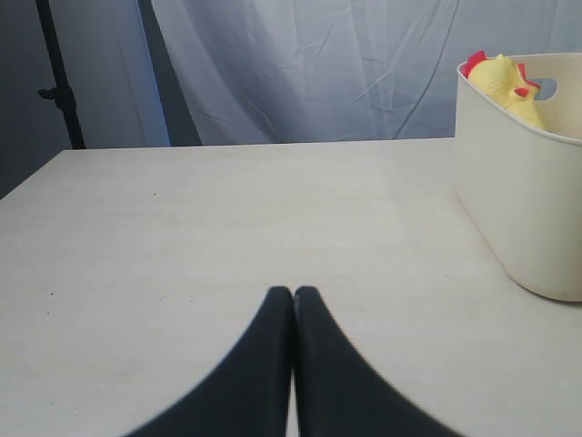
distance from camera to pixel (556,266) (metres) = 0.353
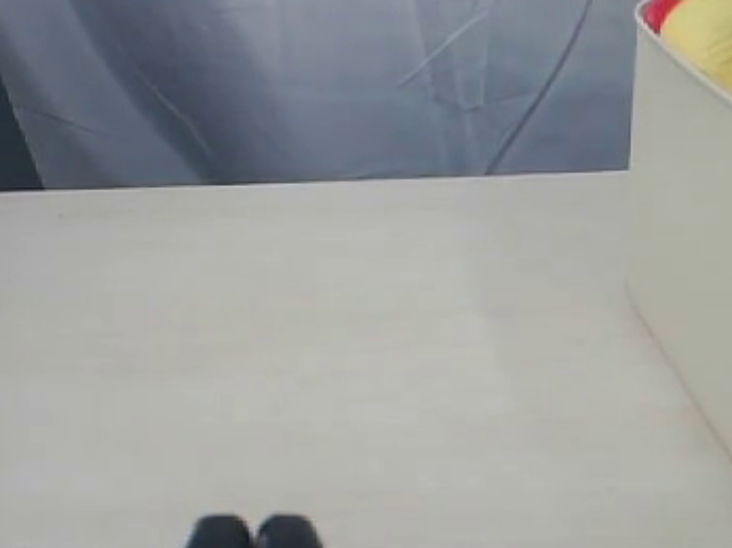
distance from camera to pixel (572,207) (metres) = 0.669
